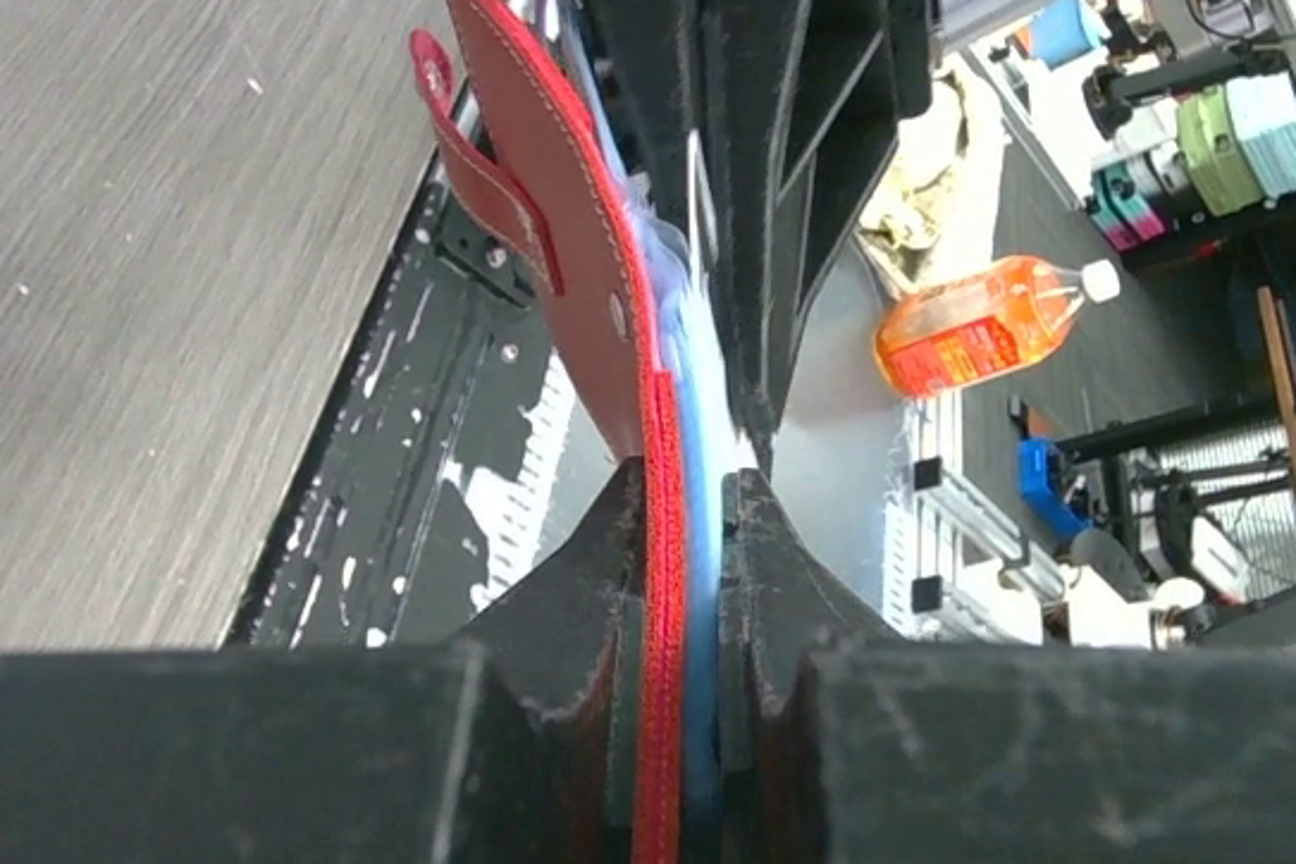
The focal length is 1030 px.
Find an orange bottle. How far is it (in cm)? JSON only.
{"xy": [984, 325], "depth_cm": 83.9}
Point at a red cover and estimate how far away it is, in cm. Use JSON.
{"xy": [540, 194], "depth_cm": 15.4}
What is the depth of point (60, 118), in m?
0.423
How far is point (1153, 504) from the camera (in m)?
3.942
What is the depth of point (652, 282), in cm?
13.2
